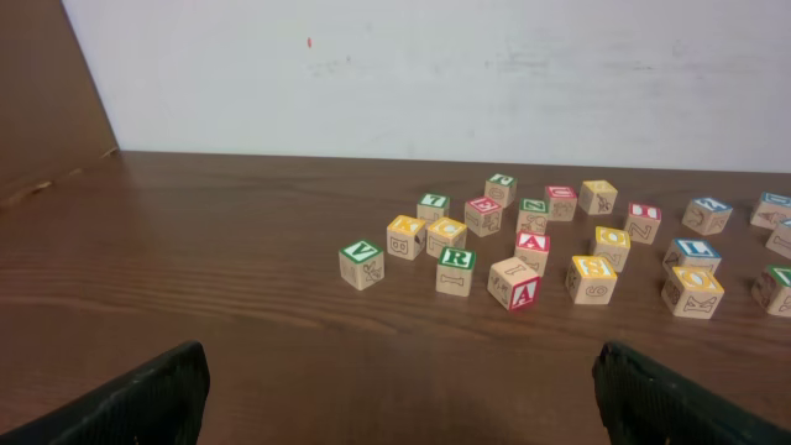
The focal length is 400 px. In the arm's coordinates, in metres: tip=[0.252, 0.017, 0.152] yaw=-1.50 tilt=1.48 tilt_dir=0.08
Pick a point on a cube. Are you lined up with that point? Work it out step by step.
Cube: pixel (693, 291)
Where the gripper would land, going straight down: below the picture
Error right in the picture ≈ 0.236 m
Error up in the picture ≈ 0.182 m
Picture right, in the arm's axes = (cos(yaw), sin(yaw)) = (cos(-1.50), sin(-1.50)) = (0.071, -0.997)
Picture up, in the arm's axes = (-sin(yaw), cos(yaw)) = (0.997, 0.071)
Move = error right * picture right + error up * picture up = 0.236 * (0.071, -0.997) + 0.182 * (0.997, 0.071) = (0.198, -0.222) m
Target = tip + move = (0.252, 0.017) + (0.198, -0.222) = (0.450, -0.205) m
Length of the move = sqrt(0.198^2 + (-0.222)^2) = 0.297 m
Lined up (within 0.02 m)? 0.297 >= 0.02, so no
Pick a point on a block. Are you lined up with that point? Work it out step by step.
Block: pixel (361, 255)
Where the gripper would land, going straight down: below the picture
Error right in the picture ≈ -0.034 m
Error up in the picture ≈ 0.229 m
Picture right, in the arm's axes = (cos(yaw), sin(yaw)) = (cos(-1.50), sin(-1.50)) = (0.071, -0.997)
Picture up, in the arm's axes = (-sin(yaw), cos(yaw)) = (0.997, 0.071)
Move = error right * picture right + error up * picture up = -0.034 * (0.071, -0.997) + 0.229 * (0.997, 0.071) = (0.226, 0.050) m
Target = tip + move = (0.252, 0.017) + (0.226, 0.050) = (0.478, 0.067) m
Length of the move = sqrt(0.226^2 + 0.050^2) = 0.231 m
Lined up (within 0.02 m)? 0.231 >= 0.02, so no
